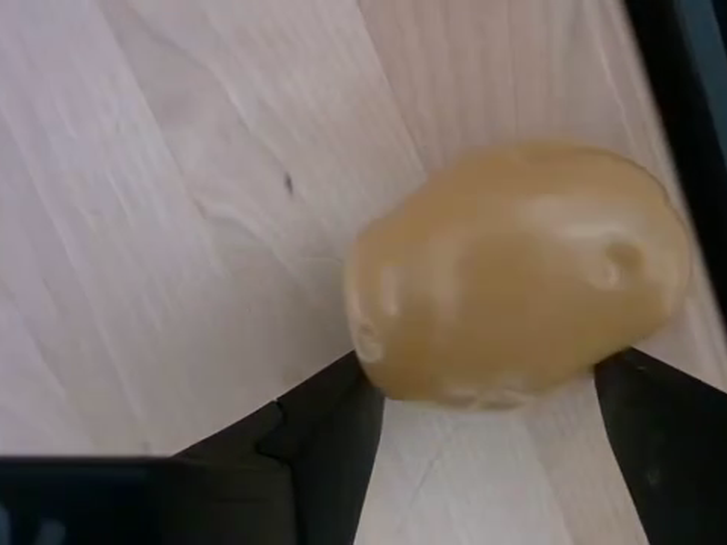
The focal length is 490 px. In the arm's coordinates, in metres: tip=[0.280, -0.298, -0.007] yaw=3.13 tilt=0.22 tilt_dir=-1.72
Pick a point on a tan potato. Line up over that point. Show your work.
Tan potato: pixel (521, 273)
Where the gripper would land: (478, 363)
Gap right in the image ≈ 0.005 m
Gap up in the image ≈ 0.023 m
Image right, in the arm's axes = (cos(yaw), sin(yaw)) = (cos(3.13), sin(3.13)) = (-1.000, 0.012)
Image up, in the arm's axes = (-sin(yaw), cos(yaw)) = (-0.012, -1.000)
Move = gap right * image right + gap up * image up = 0.005 * (-1.000, 0.012) + 0.023 * (-0.012, -1.000) = (-0.005, -0.023) m
New position = tip + move = (0.280, -0.298) + (-0.005, -0.023) = (0.275, -0.321) m
Length of the move = sqrt((-0.005)^2 + (-0.023)^2) = 0.024 m
Lined up to begin with (within 0.02 m)? 0.024 >= 0.02, so no
